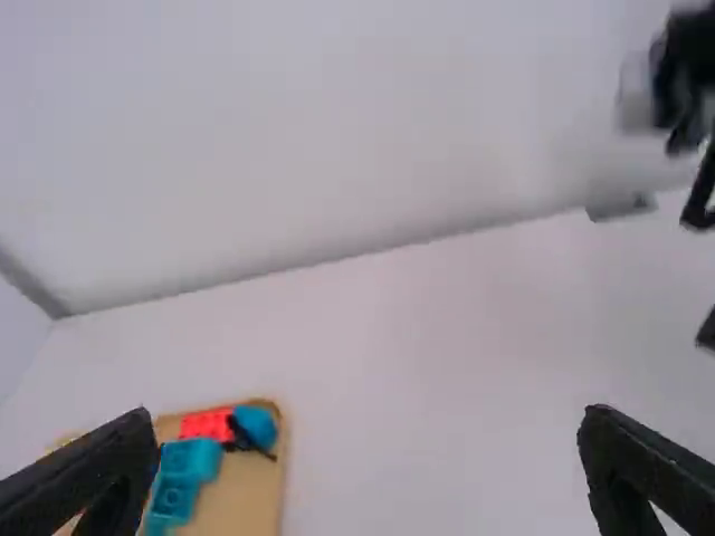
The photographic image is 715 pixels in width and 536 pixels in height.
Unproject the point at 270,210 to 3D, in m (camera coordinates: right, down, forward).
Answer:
(-0.116, -0.074, 0.524)

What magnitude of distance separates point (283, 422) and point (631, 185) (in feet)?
1.491

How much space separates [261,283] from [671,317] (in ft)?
1.428

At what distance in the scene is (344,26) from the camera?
392mm

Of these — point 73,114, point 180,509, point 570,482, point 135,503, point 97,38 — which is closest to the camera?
point 135,503

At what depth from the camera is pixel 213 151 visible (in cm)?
47.4

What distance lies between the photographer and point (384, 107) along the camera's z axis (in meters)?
0.441

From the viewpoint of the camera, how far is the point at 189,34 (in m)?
0.394

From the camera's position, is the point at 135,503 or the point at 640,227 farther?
the point at 640,227

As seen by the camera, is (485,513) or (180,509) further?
(180,509)

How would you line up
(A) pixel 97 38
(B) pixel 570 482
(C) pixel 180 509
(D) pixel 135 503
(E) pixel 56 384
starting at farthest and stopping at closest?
(E) pixel 56 384 → (A) pixel 97 38 → (C) pixel 180 509 → (B) pixel 570 482 → (D) pixel 135 503

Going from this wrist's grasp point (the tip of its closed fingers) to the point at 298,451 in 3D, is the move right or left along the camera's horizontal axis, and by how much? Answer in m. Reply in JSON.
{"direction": "left", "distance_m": 0.059}

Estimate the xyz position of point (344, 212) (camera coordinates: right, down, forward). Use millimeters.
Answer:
(-27, -72, 524)

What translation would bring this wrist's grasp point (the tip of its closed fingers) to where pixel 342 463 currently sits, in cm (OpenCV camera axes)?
(-2.1, 12.2, 26.1)

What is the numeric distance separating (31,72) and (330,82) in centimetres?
28.7

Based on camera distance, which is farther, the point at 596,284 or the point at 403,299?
the point at 403,299

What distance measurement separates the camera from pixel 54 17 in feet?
1.260

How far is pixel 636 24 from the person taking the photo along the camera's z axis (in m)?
0.388

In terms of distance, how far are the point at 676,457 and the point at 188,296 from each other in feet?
1.919

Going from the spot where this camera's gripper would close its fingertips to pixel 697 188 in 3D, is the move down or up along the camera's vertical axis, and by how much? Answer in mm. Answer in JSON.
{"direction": "up", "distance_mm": 84}

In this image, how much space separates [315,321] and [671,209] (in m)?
0.395

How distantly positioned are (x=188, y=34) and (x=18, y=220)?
0.341 metres

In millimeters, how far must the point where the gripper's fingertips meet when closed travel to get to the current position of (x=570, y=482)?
273

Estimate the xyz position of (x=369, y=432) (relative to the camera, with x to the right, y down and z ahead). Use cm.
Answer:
(0.2, 13.6, 36.9)

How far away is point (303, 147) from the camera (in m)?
0.470

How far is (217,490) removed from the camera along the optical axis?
1.197ft

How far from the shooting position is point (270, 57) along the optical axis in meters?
0.409
